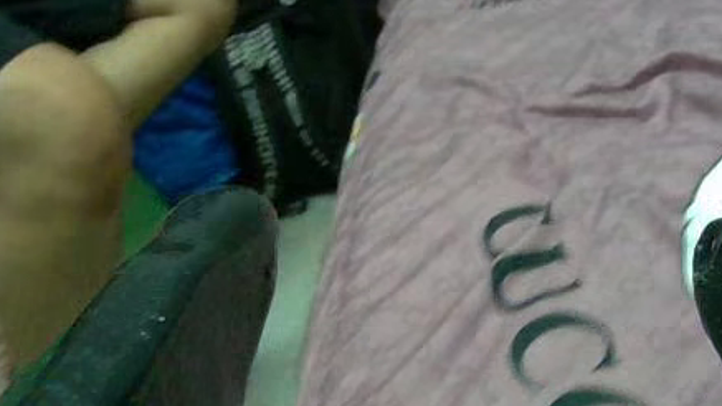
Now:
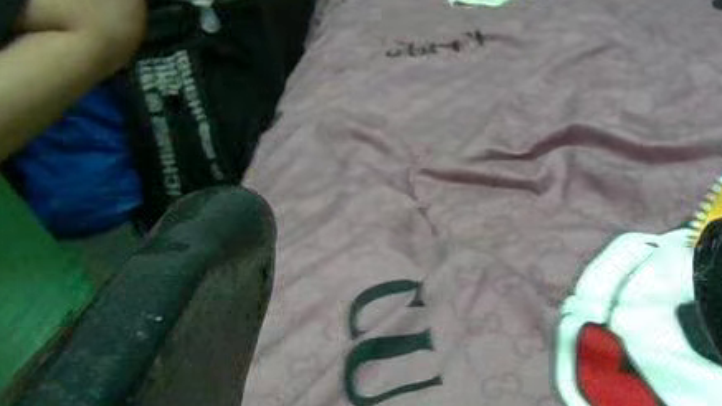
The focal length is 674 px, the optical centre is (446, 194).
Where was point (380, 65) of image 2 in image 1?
[469, 15]
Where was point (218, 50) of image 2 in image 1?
[297, 21]
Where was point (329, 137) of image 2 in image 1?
[433, 86]
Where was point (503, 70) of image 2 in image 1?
[591, 8]
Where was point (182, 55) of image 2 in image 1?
[265, 28]
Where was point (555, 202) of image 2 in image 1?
[663, 125]
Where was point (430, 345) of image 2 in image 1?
[565, 256]
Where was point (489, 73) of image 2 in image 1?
[578, 13]
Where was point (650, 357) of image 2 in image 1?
out of view
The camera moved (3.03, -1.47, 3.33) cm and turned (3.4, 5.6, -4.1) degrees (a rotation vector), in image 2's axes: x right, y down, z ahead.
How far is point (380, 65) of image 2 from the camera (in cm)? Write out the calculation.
In image 1: (469, 15)
Lens distortion: small
Corrected for the turn = (469, 15) rotated by (-3.4, -5.6, 4.1) degrees = (414, 57)
Parallax in x = 414 - 380 = 34 px
Pixels from centre = 414 - 446 = -32 px
Depth = (focal length · move right - pixels from centre · move ahead) / parallax = (674 · 3.03 - (-32) · 3.33) / 34 = (2042.22 - (-106.56)) / 34 = 2148.78 / 34 = 63.2 cm
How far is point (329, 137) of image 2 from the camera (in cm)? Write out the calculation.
In image 1: (433, 86)
Lens distortion: small
Corrected for the turn = (433, 86) rotated by (-3.4, -5.6, 4.1) degrees = (374, 123)
Parallax in x = 374 - 329 = 45 px
Pixels from centre = 374 - 446 = -72 px
Depth = (focal length · move right - pixels from centre · move ahead) / parallax = (674 · 3.03 - (-72) · 3.33) / 45 = (2042.22 - (-239.76)) / 45 = 2281.98 / 45 = 50.7 cm
